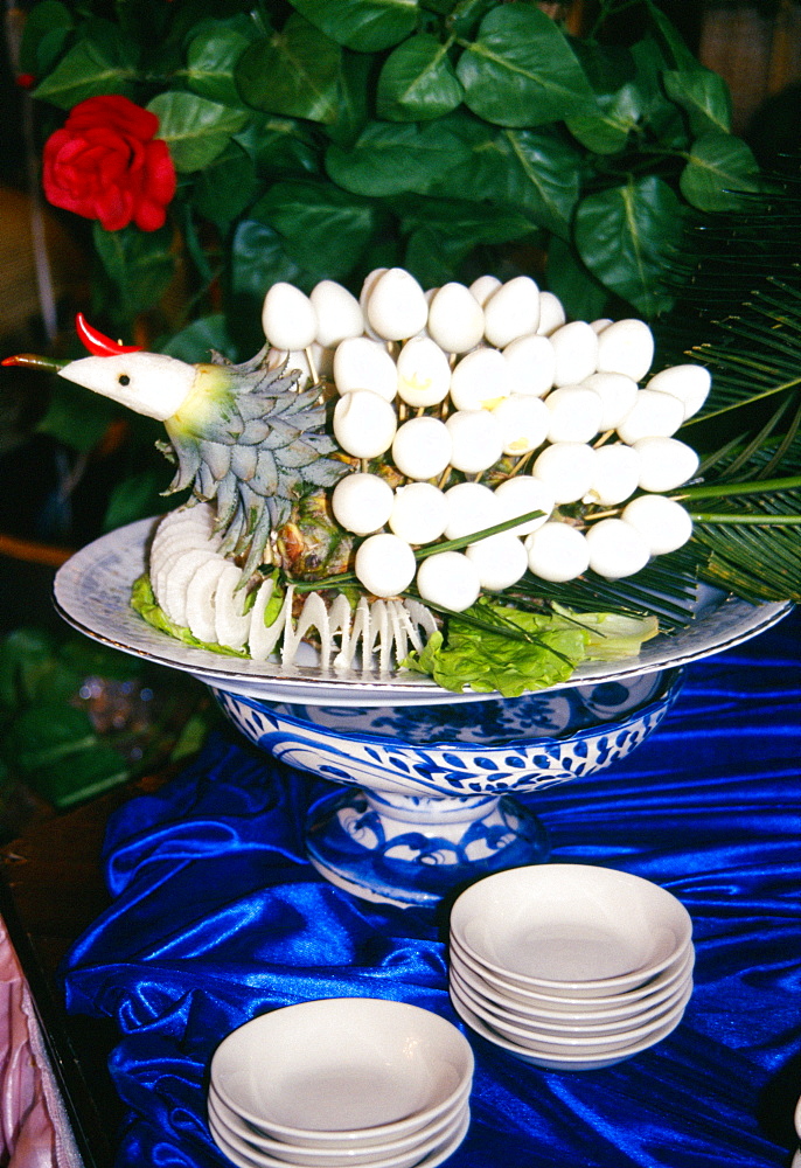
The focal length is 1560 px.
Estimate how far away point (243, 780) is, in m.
1.136
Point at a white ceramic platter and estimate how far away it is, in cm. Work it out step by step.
Pixel: (305, 683)
Edge pixels: (65, 619), (778, 619)
Size in pixels = 778 - 65 = 713 px
Physical size ≈ 42.2 cm
Depth = focal length × physical size / size in pixels = 1560 × 42.2 / 713 = 92.3 cm
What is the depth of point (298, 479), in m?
0.936
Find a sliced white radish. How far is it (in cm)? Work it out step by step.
Pixel: (230, 609)
Edge pixels: (228, 562), (232, 648)
Size in pixels = √((232 - 228)² + (648 - 562)²) = 86 px
Physical size ≈ 5.2 cm
Depth = focal length × physical size / size in pixels = 1560 × 5.2 / 86 = 94.3 cm
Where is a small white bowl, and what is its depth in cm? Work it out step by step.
Pixel: (341, 1070)
Edge pixels: (210, 1077), (472, 1063)
Size in pixels = √((472 - 210)² + (1077 - 1063)²) = 262 px
Physical size ≈ 13.2 cm
Depth = focal length × physical size / size in pixels = 1560 × 13.2 / 262 = 78.6 cm
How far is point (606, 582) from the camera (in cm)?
96.6
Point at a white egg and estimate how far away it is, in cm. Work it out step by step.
Pixel: (659, 522)
Edge pixels: (628, 503), (687, 540)
Size in pixels = √((687 - 628)² + (540 - 503)²) = 70 px
Physical size ≈ 4.1 cm
Depth = focal length × physical size / size in pixels = 1560 × 4.1 / 70 = 91.4 cm
